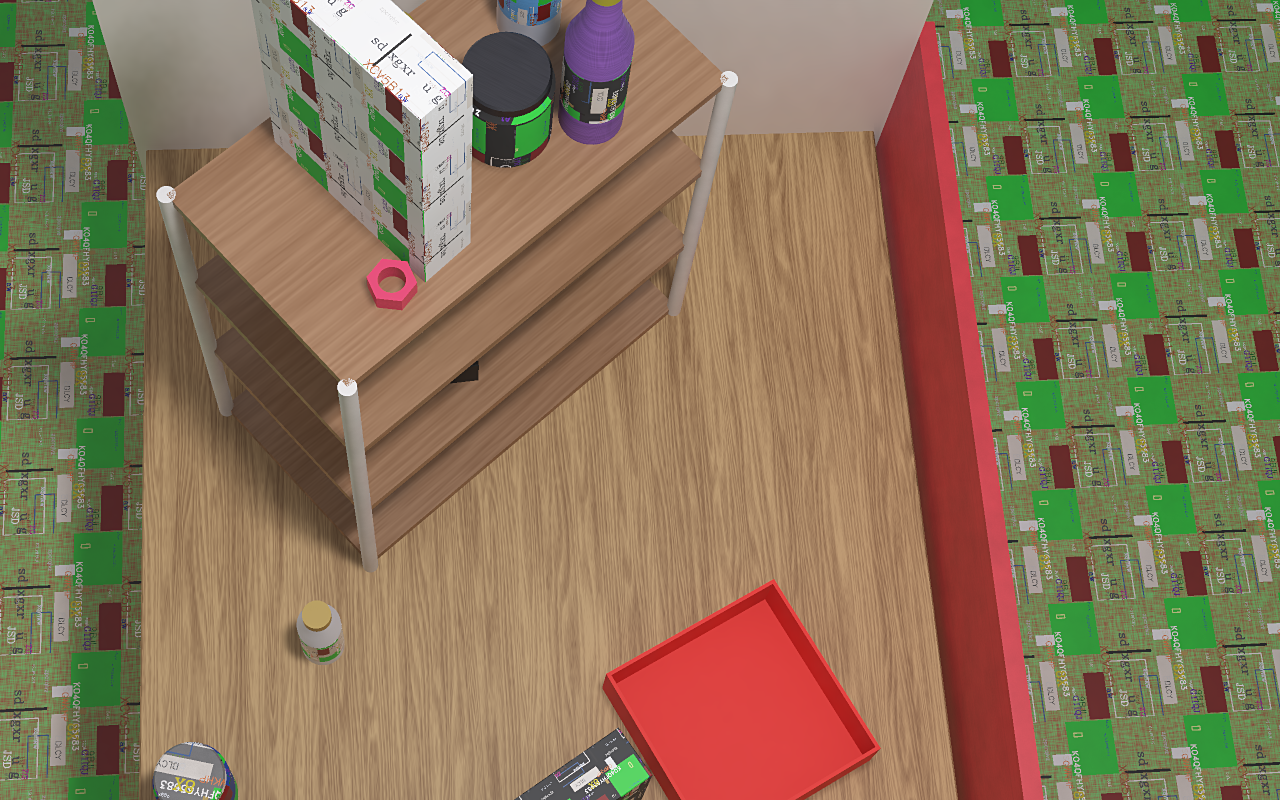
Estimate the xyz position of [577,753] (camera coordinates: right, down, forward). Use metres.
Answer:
(-0.067, 0.381, 2.277)

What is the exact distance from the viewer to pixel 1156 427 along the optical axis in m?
3.165

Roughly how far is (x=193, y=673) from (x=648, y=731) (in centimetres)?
49.5

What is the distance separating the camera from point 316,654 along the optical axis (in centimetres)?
224.5

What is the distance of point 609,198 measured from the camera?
211.3 cm

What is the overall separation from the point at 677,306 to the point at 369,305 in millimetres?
650

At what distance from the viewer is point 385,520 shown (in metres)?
2.340

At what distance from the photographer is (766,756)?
229.0cm

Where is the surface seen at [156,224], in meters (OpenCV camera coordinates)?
(-0.563, -0.205, 2.459)

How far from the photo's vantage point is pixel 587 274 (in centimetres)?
227.4

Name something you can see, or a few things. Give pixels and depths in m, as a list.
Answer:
- nut (390, 271): 1.861 m
- jar (510, 98): 1.824 m

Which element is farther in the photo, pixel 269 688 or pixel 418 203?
pixel 269 688

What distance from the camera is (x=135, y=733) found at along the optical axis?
2.877 meters

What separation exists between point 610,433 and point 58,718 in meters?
0.973

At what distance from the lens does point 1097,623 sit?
304.6cm

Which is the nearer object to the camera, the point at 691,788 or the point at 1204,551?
the point at 691,788

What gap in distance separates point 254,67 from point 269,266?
0.540m

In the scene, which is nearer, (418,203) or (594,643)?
(418,203)
